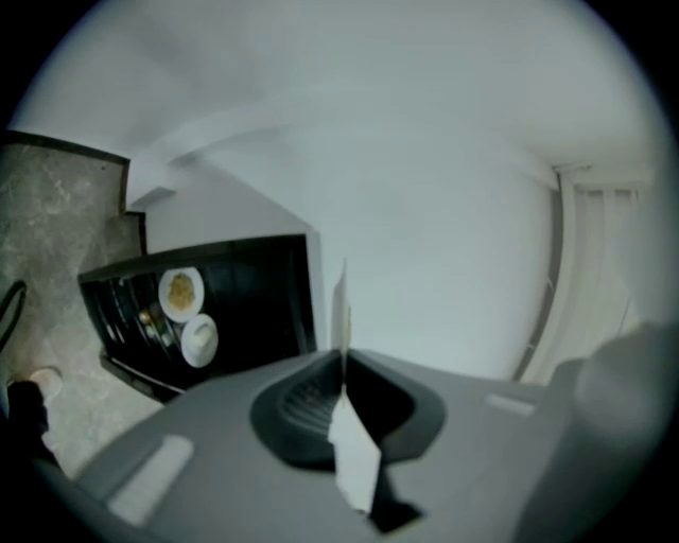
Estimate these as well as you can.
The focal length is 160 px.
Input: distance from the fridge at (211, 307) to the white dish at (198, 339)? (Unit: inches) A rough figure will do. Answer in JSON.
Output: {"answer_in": 7}
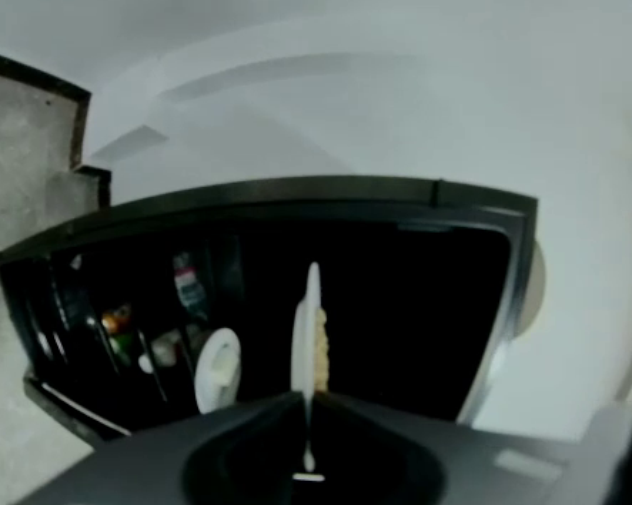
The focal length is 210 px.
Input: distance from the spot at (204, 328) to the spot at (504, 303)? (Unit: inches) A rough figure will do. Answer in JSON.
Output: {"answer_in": 22}
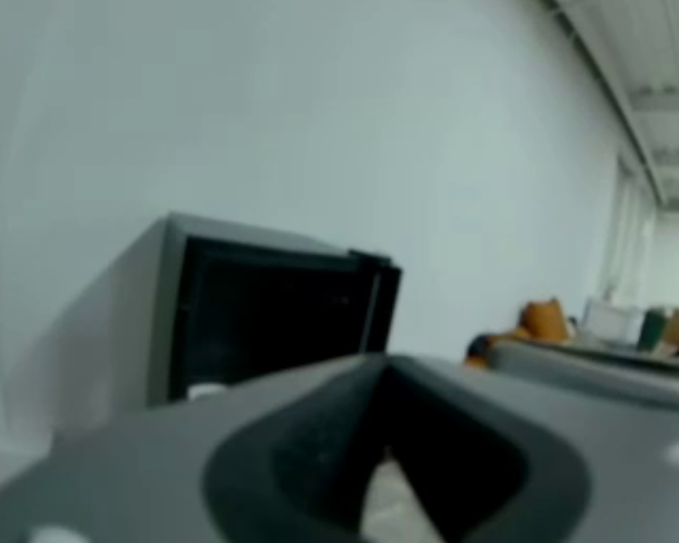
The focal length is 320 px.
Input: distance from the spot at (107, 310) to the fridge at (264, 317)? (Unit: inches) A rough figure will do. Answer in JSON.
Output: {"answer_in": 15}
